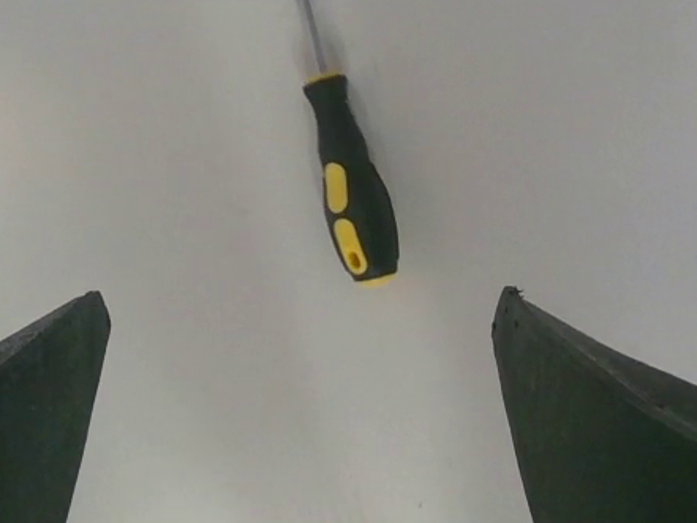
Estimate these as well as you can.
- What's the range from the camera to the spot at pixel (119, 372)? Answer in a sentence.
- In this image, the depth of the spot at pixel (119, 372) is roughly 30.5 centimeters.
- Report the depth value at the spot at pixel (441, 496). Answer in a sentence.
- The spot at pixel (441, 496) lies at roughly 30.8 centimeters from the camera.
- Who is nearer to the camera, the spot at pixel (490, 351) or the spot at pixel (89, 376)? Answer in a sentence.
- Depth-wise, of the spot at pixel (490, 351) and the spot at pixel (89, 376), the nearer is the spot at pixel (89, 376).
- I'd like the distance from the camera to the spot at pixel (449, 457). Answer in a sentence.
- In this image, the depth of the spot at pixel (449, 457) is roughly 30.2 centimeters.
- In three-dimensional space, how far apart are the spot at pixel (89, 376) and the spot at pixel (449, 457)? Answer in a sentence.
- The actual distance between the spot at pixel (89, 376) and the spot at pixel (449, 457) is close to 20.2 centimeters.
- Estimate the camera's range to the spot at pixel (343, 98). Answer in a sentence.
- The depth of the spot at pixel (343, 98) is 25.9 centimeters.
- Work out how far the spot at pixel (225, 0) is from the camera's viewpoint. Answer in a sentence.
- Looking through the camera, the spot at pixel (225, 0) is about 26.0 centimeters away.
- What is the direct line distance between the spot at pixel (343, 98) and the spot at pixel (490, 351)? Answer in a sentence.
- In the real scene, the spot at pixel (343, 98) and the spot at pixel (490, 351) are separated by 12.0 centimeters, point to point.
